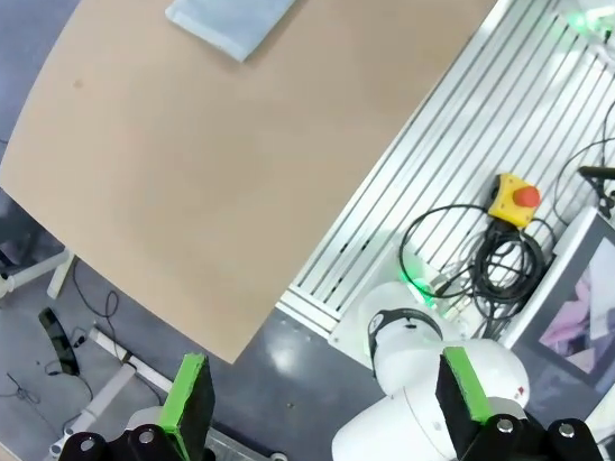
Pixel <542, 76> and the grey-blue towel at <244, 8> differ in depth, and the closer of them is the grey-blue towel at <244, 8>.
The distance between the lens and pixel <319, 64> is 22.4 in.
The z-distance from the camera to pixel <506, 38> is 26.0 in.
The distance from the camera to pixel <544, 61> is 26.0 in.
